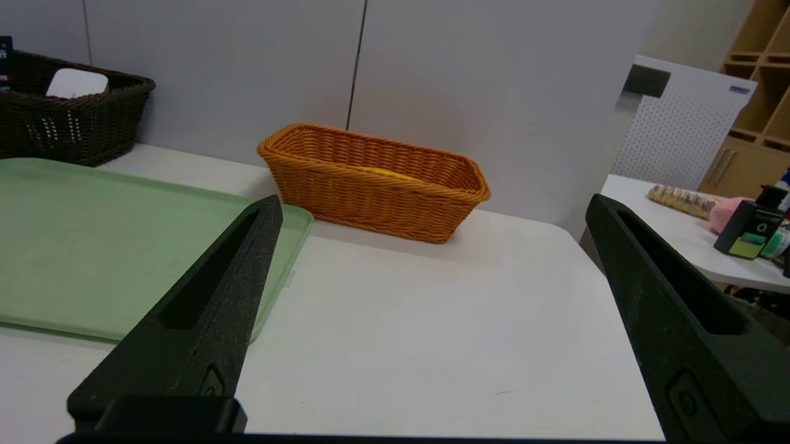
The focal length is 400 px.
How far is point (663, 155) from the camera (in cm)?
141.0
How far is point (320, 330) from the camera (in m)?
0.336
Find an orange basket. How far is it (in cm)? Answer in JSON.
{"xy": [370, 184], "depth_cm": 47.6}
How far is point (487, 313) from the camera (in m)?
0.407
